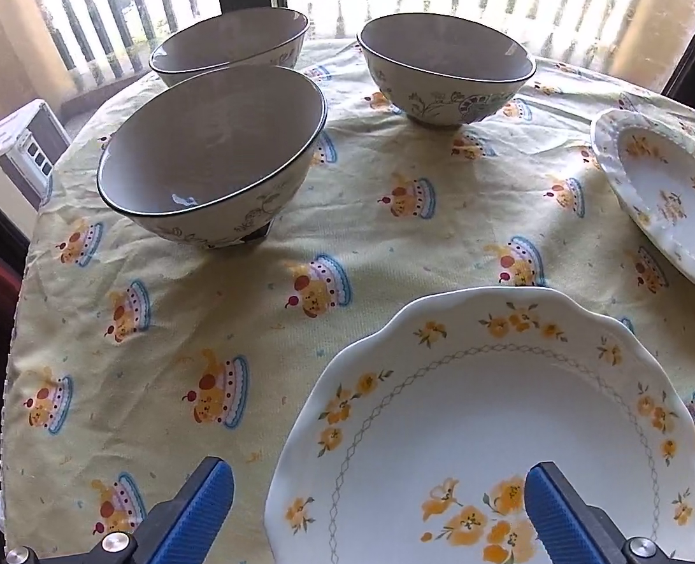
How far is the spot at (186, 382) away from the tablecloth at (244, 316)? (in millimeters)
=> 47 millimeters
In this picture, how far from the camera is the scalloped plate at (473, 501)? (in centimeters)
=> 15.2 centimeters
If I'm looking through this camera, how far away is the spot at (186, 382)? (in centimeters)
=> 18.9 centimeters
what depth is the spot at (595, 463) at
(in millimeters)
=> 154 millimeters
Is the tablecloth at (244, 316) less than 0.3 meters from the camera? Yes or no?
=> Yes
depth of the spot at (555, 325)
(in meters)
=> 0.171 meters
